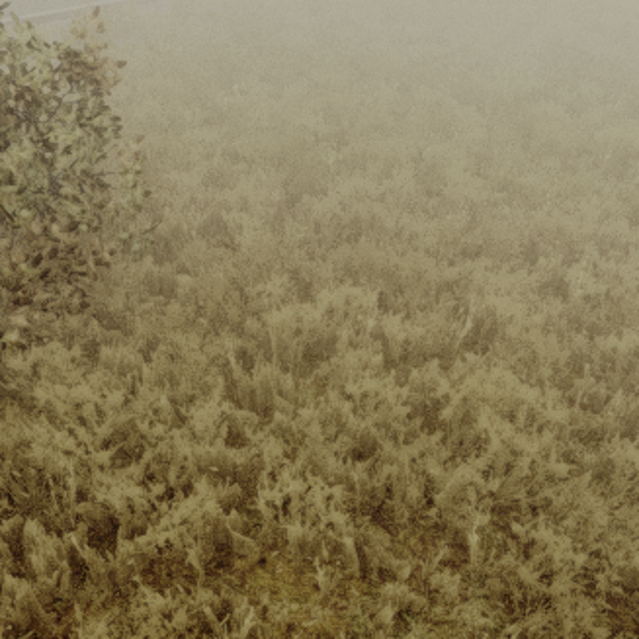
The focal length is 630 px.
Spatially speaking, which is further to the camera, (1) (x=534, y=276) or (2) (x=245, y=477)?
(1) (x=534, y=276)

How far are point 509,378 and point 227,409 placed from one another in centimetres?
202

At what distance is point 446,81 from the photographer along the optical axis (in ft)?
38.0

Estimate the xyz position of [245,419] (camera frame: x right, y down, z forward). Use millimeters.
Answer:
(-581, 785, 4721)

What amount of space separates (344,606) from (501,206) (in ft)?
18.6

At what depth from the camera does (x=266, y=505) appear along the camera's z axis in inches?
162

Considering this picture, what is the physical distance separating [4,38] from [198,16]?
10.5m

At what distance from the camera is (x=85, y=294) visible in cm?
545

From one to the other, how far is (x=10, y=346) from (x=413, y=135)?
633cm

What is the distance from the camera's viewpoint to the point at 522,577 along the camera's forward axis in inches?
134

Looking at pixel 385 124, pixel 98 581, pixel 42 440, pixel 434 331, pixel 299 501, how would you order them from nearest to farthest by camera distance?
pixel 98 581 → pixel 42 440 → pixel 299 501 → pixel 434 331 → pixel 385 124

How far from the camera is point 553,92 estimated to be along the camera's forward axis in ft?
37.0

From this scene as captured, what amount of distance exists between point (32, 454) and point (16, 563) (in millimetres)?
716

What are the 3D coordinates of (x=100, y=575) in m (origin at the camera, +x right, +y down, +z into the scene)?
(-1.30, 1.52, 3.43)

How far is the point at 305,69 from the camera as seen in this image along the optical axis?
1183cm

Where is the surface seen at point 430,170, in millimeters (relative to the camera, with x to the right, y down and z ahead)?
(1411, -1851, 8720)

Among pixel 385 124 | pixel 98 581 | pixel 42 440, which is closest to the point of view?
pixel 98 581

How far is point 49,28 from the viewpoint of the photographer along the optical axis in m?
14.2

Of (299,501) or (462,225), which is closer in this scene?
(299,501)

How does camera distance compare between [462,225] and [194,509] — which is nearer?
[194,509]

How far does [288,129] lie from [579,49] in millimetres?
6729

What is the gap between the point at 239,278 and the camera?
5.92 metres

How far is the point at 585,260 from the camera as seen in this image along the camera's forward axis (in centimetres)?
675
